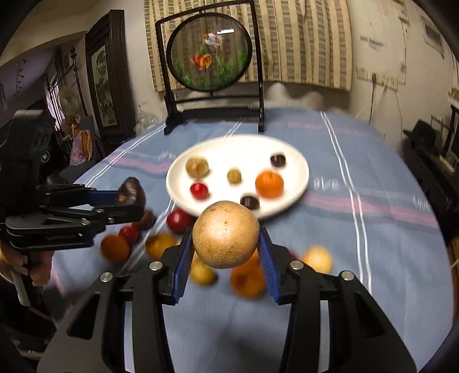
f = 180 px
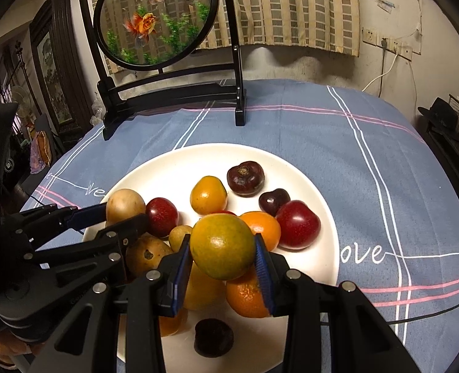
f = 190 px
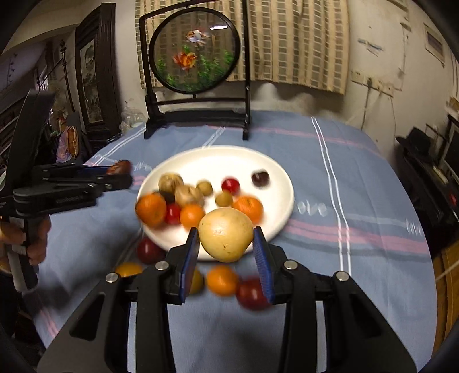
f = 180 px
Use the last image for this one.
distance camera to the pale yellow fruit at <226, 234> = 4.1 inches
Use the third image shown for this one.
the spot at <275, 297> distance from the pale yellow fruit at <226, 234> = 2.0 inches
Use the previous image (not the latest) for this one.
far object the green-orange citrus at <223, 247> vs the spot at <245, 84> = the spot at <245, 84>
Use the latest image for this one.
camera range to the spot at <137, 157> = 17.6 inches
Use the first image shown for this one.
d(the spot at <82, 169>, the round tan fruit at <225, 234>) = 84.1 inches
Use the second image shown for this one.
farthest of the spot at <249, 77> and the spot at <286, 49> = the spot at <249, 77>
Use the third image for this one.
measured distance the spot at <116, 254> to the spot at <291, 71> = 43.1 inches
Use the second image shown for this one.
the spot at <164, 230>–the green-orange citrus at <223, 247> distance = 3.7 inches
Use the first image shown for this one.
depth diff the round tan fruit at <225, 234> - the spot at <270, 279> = 0.8 inches
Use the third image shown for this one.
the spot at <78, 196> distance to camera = 4.1 inches
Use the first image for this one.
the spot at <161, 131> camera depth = 24.3 inches
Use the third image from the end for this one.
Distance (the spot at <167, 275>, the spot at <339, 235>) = 9.1 inches
